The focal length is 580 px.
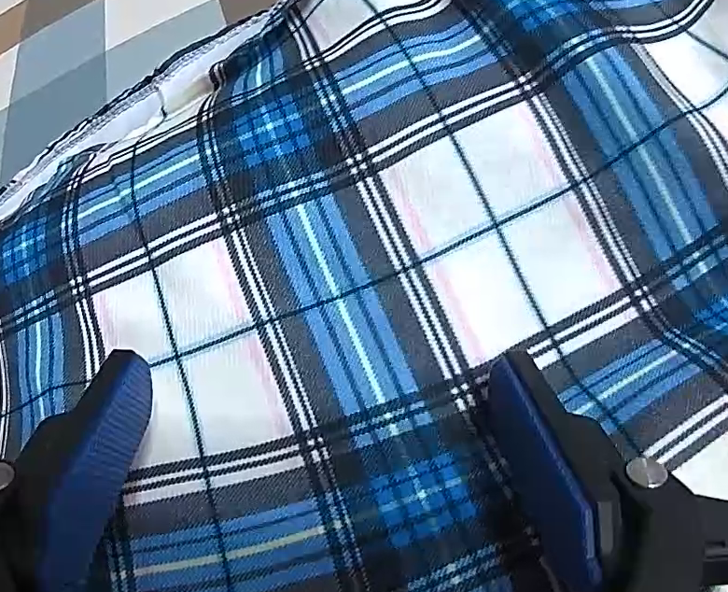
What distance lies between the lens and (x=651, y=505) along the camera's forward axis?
0.073 m

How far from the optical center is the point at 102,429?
0.301ft

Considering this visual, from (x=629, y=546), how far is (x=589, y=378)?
0.049m

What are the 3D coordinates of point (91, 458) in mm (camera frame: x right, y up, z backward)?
(-44, -28, -85)

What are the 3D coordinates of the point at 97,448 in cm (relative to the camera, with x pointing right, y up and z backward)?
(-4.4, -2.7, -8.8)

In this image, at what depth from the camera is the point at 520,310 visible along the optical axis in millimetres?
122

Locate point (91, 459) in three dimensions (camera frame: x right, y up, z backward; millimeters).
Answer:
(-44, -28, -85)

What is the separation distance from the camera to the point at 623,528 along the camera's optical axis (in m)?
0.073

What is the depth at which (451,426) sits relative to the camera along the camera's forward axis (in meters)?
0.116

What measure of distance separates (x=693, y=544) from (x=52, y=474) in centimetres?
9.2

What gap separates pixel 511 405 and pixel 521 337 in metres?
0.020

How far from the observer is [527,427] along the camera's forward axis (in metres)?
0.098

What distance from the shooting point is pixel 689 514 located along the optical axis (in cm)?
7.0

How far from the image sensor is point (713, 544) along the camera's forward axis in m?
0.069

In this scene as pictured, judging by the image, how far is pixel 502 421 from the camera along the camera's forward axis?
0.109 m
